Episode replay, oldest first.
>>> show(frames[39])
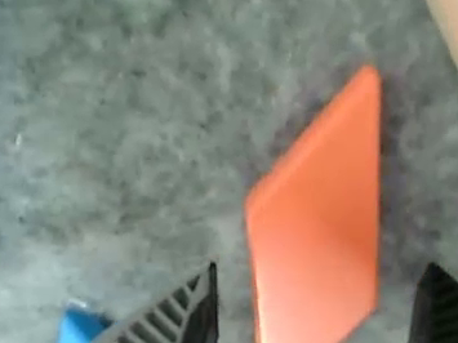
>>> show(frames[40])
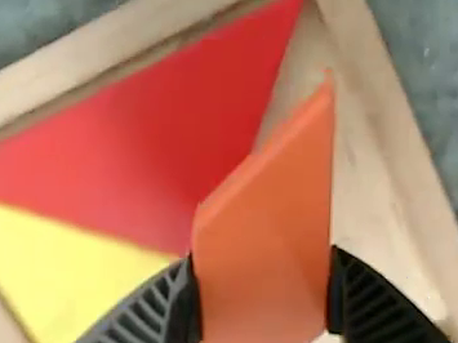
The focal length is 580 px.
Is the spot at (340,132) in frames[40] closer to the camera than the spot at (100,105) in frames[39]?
no
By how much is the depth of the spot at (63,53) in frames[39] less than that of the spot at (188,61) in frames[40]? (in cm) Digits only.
2.5
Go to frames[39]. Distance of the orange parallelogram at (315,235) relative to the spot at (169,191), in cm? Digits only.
3.1
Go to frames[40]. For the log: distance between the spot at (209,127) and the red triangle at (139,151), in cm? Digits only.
1.8
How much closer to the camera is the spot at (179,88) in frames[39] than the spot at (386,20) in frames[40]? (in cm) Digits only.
2.5
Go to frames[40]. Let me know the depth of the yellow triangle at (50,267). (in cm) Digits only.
15.5
